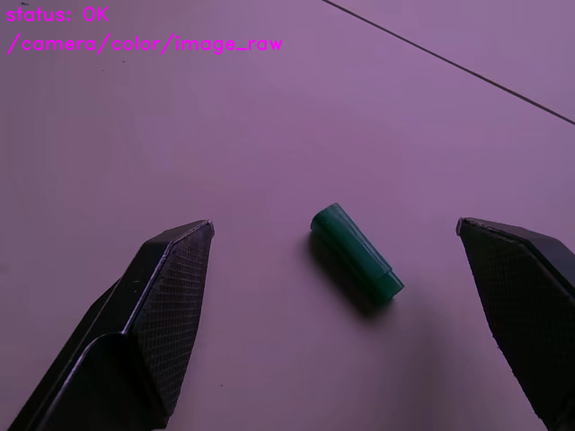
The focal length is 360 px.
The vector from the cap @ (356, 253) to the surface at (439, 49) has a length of 137 mm.
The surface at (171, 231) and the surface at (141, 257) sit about 19 mm from each other.
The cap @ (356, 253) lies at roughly 103 mm from the camera.
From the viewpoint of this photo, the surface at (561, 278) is 61 mm away.
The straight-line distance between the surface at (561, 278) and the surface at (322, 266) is 64 mm.
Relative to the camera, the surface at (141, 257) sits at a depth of 70 mm.
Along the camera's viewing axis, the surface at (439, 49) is 180 mm out.
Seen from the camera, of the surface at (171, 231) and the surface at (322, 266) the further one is the surface at (322, 266).
